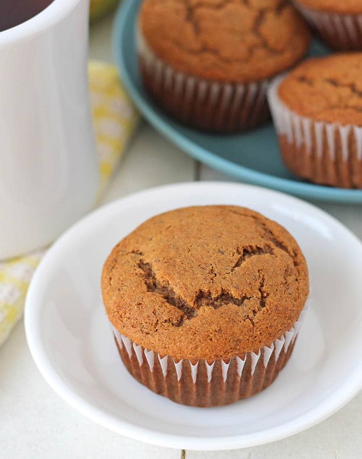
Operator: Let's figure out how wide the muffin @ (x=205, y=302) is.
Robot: 2.7 inches
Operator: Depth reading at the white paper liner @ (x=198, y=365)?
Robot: 12.7 inches
